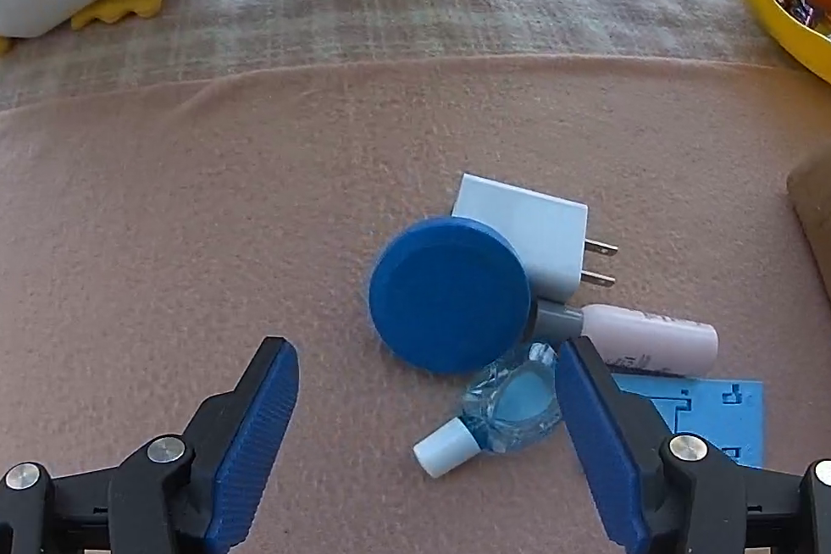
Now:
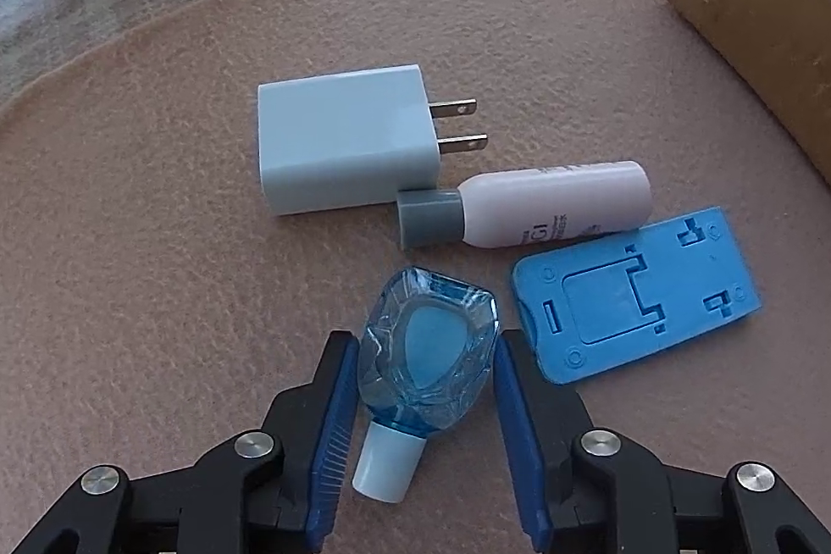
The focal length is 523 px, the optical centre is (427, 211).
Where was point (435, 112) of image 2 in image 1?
[587, 246]
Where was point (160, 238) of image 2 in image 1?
[341, 256]
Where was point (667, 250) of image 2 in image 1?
[711, 402]
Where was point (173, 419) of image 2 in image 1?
[306, 399]
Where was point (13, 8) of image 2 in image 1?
out of view
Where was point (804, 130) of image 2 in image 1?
out of view
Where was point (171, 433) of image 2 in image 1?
[301, 408]
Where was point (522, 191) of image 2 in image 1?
[627, 326]
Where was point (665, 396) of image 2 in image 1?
hidden
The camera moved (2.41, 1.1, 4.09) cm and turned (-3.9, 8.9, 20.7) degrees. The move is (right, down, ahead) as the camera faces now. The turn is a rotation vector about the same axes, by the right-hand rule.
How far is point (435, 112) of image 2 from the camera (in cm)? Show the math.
In image 1: (587, 246)
Lens distortion: small
Corrected for the turn = (587, 246) rotated by (3.9, -8.9, -20.7) degrees = (499, 168)
Parallax in x = 499 - 435 = 64 px
Pixels from centre = 499 - 427 = 72 px
Depth = (focal length * move right - pixels from centre * move ahead) / parallax = (523 * 2.41 - 72 * 4.09) / 64 = (1260.43 - 294.48) / 64 = 965.95 / 64 = 15.1 cm
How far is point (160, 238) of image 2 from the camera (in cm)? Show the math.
In image 1: (341, 256)
Lens distortion: too large to triangulate
Depth by eye ≈ 13.6 cm
